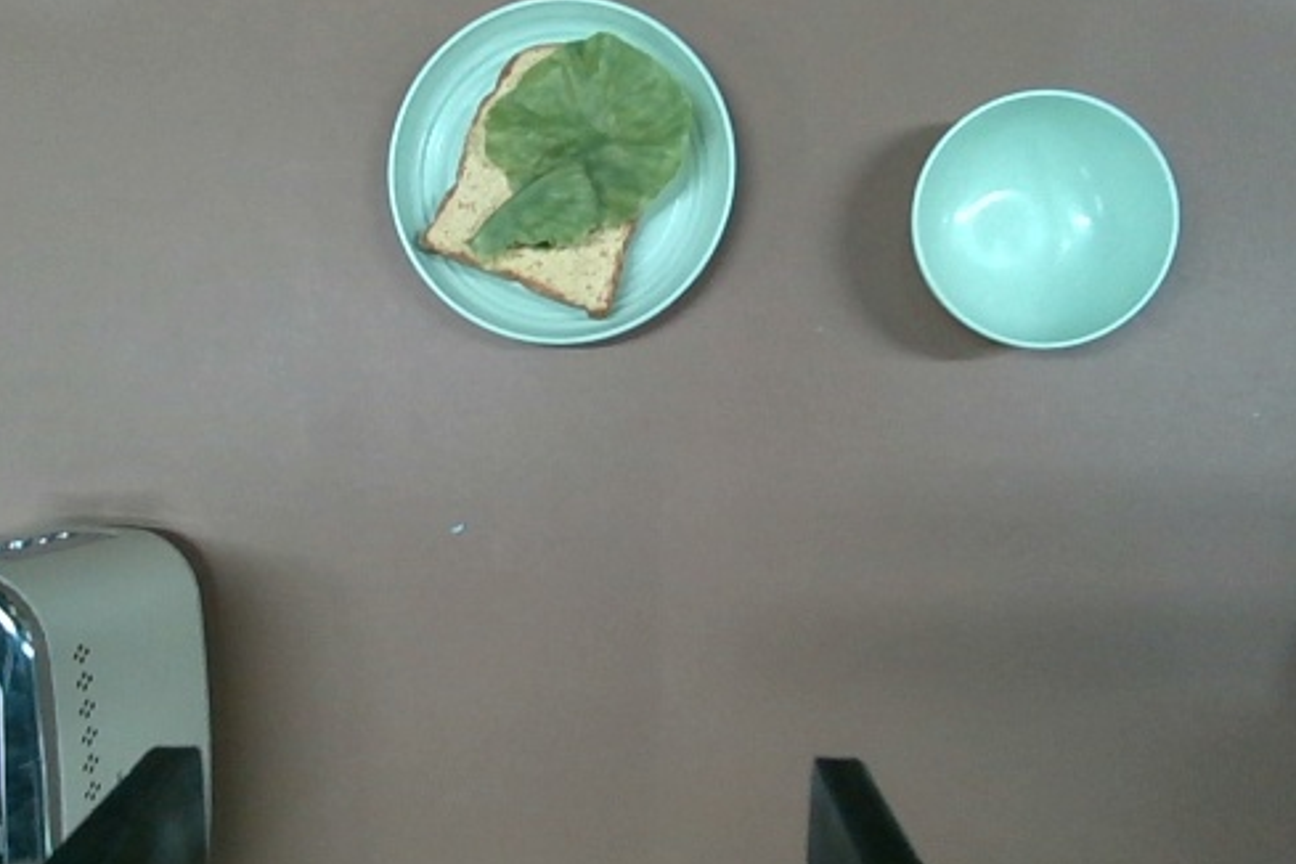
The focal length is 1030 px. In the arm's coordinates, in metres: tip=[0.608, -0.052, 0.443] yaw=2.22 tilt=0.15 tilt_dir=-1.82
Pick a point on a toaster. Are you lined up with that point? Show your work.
Toaster: at (9, 671)
Where the gripper would land: (628, 551)
Error right in the image ~ -0.271 m
Error up in the image ~ -0.036 m
Image right, in the arm's axes = (cos(yaw), sin(yaw)) = (cos(2.22), sin(2.22)) = (-0.605, 0.797)
Image up, in the arm's axes = (-sin(yaw), cos(yaw)) = (-0.797, -0.605)
Move = error right * image right + error up * image up = -0.271 * (-0.605, 0.797) + (-0.036) * (-0.797, -0.605) = (0.193, -0.194) m
Target = tip + move = (0.608, -0.052) + (0.193, -0.194) = (0.801, -0.246) m
Distance to move = sqrt(0.193**2 + (-0.194)**2) = 0.274 m
Lined up (within 0.02 m)? 0.274 >= 0.02, so no
